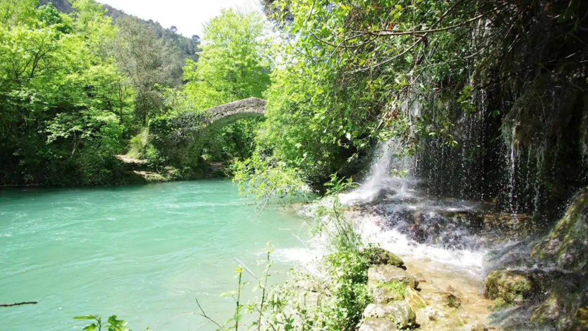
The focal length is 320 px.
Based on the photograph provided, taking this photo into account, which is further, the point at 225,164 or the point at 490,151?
the point at 225,164

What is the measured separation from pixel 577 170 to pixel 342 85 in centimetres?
422

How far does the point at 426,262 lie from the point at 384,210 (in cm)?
220

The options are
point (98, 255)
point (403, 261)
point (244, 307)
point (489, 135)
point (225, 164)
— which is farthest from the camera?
point (225, 164)

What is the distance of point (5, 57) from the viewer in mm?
11781

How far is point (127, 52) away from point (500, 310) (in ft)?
68.0

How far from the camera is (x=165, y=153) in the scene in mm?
16375

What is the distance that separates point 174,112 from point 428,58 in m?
14.6

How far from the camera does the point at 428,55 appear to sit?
13.4 feet

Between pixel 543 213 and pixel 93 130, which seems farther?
pixel 93 130

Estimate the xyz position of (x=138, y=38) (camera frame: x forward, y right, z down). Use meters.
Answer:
(19.19, -9.27, -7.57)

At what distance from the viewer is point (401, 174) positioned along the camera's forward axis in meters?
5.25

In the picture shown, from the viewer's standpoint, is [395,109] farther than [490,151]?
No

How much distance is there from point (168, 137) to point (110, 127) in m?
2.96

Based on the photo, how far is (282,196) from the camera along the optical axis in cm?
737

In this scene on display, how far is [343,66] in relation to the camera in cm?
459

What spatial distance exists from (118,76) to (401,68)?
14.8 meters

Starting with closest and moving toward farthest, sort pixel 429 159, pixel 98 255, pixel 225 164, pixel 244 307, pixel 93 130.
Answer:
1. pixel 244 307
2. pixel 98 255
3. pixel 429 159
4. pixel 93 130
5. pixel 225 164

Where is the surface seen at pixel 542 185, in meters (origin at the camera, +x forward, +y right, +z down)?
(5.78, 4.46, 0.36)

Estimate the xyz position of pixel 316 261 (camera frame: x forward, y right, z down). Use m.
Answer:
(4.71, 0.33, 1.40)

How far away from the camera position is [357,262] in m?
3.84

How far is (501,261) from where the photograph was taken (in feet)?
14.8

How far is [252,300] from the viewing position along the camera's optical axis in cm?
397
